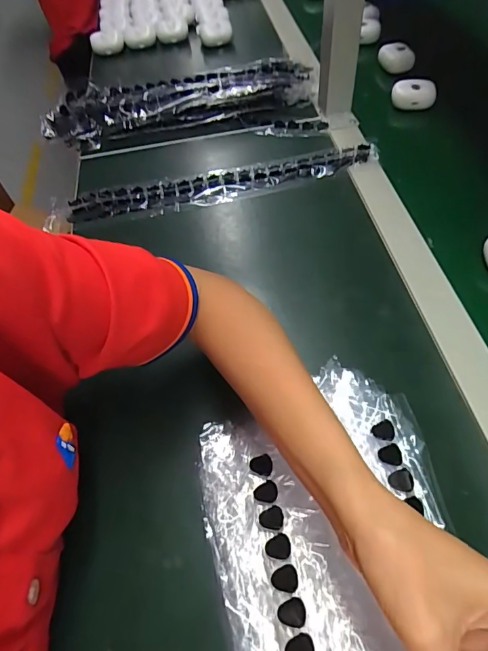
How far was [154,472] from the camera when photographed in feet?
1.15

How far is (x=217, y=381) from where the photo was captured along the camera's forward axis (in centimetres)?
38.9

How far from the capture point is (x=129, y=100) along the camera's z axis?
60.6cm

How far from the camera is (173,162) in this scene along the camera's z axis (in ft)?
1.99

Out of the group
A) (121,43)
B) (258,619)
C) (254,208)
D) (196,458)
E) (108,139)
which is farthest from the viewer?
(121,43)

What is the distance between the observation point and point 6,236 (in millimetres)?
218

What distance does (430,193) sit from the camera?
2.603 feet

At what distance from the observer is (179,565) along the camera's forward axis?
30.7 centimetres

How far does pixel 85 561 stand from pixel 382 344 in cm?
30.1

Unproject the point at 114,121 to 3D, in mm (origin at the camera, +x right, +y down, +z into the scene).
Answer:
(-183, -289, 610)

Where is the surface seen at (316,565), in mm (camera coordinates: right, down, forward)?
(49, 161, 289)

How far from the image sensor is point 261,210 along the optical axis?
20.44 inches

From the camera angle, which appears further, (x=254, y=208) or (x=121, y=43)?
(x=121, y=43)

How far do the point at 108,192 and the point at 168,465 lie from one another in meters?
0.36

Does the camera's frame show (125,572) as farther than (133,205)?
No

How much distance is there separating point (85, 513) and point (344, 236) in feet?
1.22

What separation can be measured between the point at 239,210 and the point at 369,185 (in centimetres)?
16.0

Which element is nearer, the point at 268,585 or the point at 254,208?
the point at 268,585

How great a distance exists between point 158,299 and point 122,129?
44.1 centimetres

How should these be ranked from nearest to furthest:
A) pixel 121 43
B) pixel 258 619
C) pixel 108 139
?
pixel 258 619, pixel 108 139, pixel 121 43

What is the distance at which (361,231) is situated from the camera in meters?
0.48

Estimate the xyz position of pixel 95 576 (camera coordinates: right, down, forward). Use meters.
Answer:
(-0.106, 0.179, 0.309)
